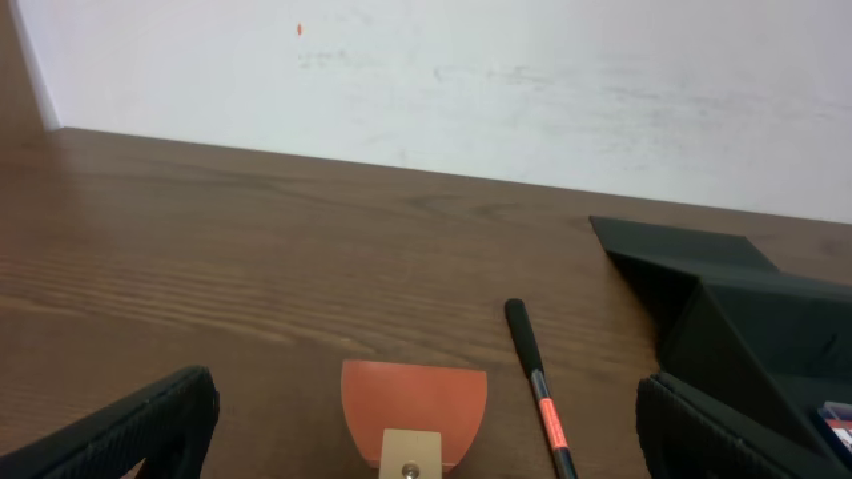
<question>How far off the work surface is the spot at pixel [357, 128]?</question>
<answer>It's 2.0 in up.</answer>
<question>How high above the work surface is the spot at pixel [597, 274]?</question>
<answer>It's 0.0 in up.</answer>
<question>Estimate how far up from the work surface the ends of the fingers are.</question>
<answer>I'd estimate 6.6 in.</answer>
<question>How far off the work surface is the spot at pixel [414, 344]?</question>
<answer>Its height is 0.0 in.</answer>
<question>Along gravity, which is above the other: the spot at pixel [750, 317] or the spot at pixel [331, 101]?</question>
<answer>It's the spot at pixel [331, 101].</answer>
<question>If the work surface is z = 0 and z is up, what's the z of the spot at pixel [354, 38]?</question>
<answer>It's 6.5 in up.</answer>
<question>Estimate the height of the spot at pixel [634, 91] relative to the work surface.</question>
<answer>Its height is 5.6 in.</answer>
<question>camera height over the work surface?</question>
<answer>The camera is at 9.7 in.</answer>
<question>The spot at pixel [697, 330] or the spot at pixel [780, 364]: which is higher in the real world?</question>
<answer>The spot at pixel [697, 330] is higher.</answer>
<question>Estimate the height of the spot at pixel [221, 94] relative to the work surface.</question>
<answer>It's 2.9 in up.</answer>
